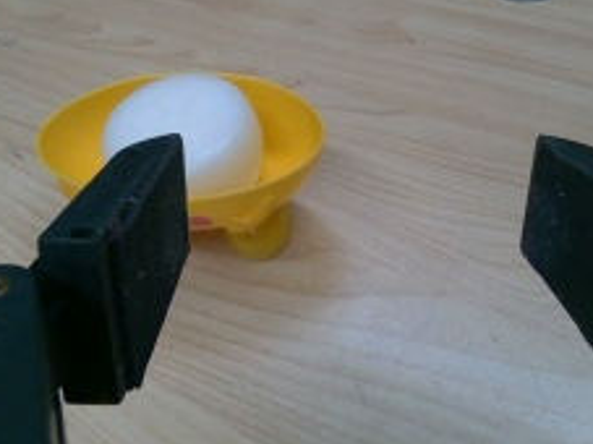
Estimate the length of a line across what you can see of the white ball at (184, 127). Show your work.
True size ≈ 6.5 cm
Opposite edges: (123, 99), (259, 161)
Size in the image = √((259 - 123)² + (161 - 99)²) = 149 px
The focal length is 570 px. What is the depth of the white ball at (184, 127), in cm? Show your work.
Depth = focal length × true size / size in the image = 570 × 6.5 / 149 = 24.9 cm
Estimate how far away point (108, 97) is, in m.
0.266
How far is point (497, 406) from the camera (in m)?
0.204
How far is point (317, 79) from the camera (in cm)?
34.1
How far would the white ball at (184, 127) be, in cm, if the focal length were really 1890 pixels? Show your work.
Depth = focal length × true size / size in the image = 1890 × 6.5 / 149 = 82.4 cm
